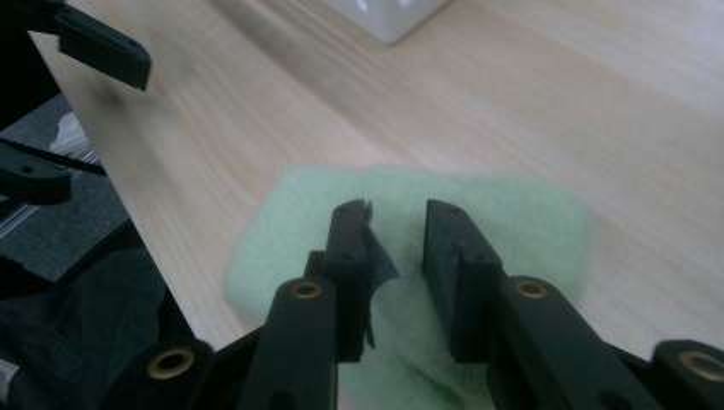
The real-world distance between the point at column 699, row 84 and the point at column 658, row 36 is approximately 26 millimeters.
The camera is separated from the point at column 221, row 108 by 190 millimeters.
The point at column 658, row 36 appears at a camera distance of 146 millimeters.
